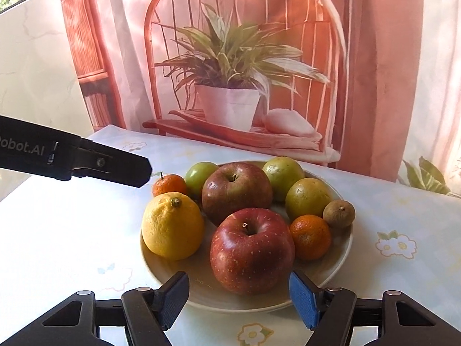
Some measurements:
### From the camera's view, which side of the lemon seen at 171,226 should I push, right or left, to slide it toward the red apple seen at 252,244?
Left

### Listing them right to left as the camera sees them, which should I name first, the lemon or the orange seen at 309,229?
The orange

